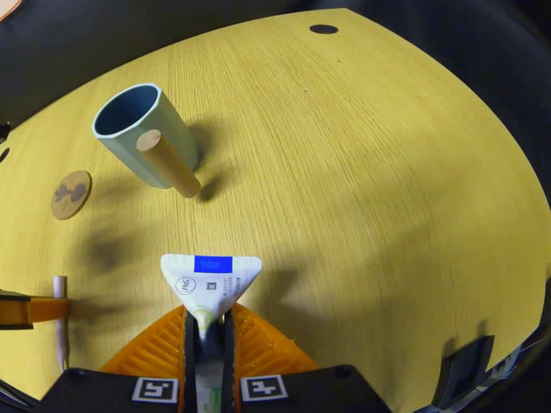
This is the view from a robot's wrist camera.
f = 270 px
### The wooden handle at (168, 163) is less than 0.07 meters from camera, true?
No.

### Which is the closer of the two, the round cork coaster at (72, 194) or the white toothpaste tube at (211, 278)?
The white toothpaste tube, by the look of it.

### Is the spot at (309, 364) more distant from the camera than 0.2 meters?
No.

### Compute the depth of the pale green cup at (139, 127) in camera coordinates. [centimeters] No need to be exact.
The depth is 15 centimeters.

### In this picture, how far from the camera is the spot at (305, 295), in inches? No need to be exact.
The depth is 7 inches.

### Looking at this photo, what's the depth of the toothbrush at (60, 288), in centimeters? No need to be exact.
Somewhere near 18 centimeters.

